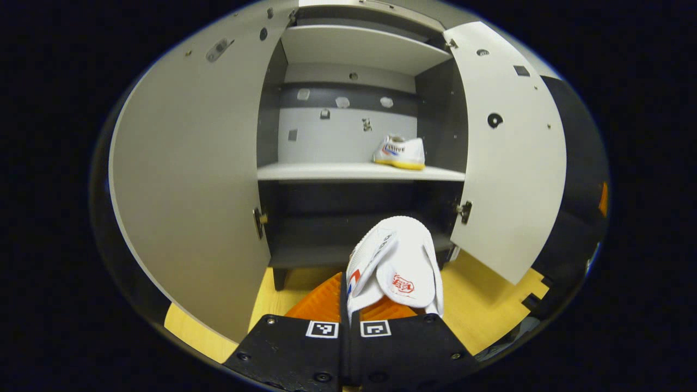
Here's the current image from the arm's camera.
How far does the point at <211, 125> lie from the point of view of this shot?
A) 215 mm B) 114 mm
B
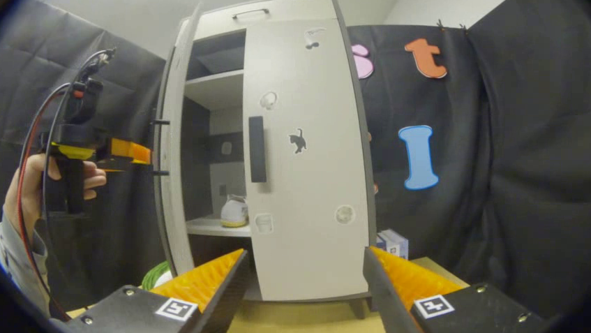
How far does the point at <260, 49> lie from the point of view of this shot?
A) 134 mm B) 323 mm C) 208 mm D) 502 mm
D
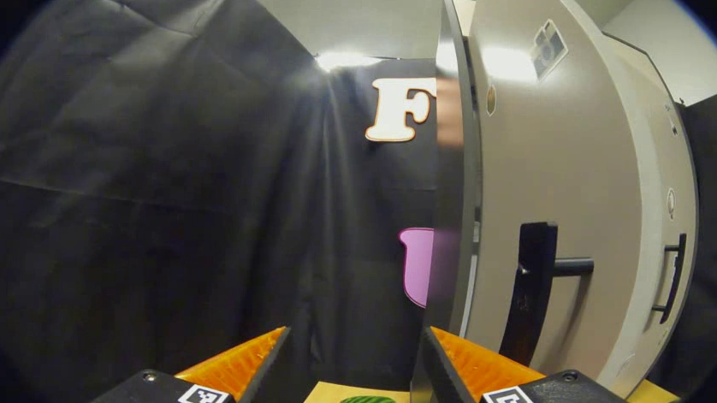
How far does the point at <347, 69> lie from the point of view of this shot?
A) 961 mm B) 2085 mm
A
